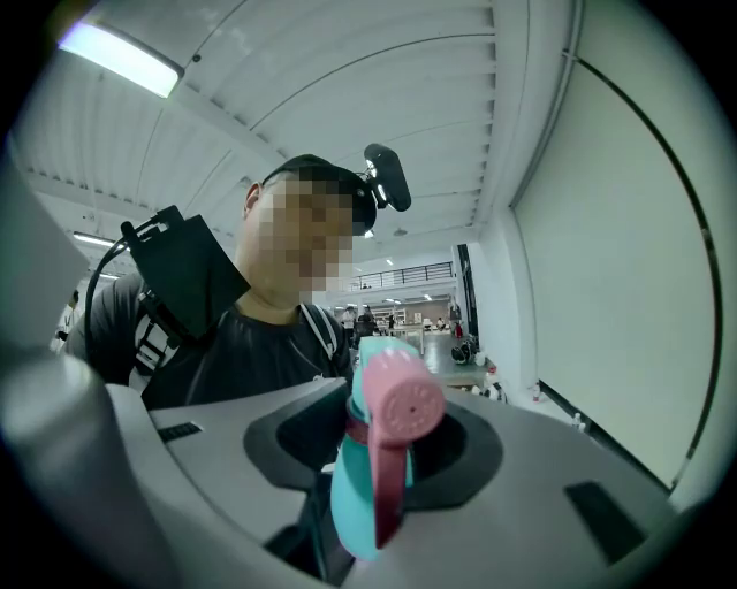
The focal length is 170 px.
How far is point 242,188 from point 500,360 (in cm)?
416.2

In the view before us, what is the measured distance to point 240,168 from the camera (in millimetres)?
1158

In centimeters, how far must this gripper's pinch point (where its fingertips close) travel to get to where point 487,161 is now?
239.4

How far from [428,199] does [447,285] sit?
3397 mm

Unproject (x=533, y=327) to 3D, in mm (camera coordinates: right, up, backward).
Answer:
(1847, -346, -1554)

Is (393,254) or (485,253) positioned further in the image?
(393,254)

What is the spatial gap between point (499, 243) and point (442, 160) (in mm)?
1312

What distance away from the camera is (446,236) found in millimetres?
3134

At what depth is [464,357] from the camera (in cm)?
351.8

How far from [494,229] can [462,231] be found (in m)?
0.99

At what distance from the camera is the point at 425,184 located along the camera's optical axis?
6.193 feet

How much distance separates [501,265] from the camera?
6.739 feet

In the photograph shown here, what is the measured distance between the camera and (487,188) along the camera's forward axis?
5.576 feet

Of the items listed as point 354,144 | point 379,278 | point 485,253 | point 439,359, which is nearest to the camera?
point 354,144

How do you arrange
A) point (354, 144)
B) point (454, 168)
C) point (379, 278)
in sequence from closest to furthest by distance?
1. point (354, 144)
2. point (454, 168)
3. point (379, 278)

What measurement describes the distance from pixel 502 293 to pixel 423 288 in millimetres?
3088

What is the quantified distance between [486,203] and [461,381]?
10.154ft

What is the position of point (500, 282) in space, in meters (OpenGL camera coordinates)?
(1.839, 0.213, -2.171)

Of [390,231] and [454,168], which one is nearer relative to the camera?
[454,168]

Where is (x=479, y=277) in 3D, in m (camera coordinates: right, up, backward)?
(2.318, 0.420, -3.408)

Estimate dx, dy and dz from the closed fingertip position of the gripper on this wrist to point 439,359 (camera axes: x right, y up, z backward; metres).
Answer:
(1.722, -1.554, -4.061)

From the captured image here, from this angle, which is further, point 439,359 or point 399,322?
point 399,322

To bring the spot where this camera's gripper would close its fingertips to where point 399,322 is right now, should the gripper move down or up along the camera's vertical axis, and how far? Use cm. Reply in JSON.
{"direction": "down", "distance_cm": 77.6}

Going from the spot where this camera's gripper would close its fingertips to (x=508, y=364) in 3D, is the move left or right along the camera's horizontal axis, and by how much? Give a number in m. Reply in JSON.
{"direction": "right", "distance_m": 1.906}

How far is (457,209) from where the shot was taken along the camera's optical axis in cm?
240.8

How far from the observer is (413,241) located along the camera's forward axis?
337.5 centimetres

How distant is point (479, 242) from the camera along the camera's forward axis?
2.96 meters
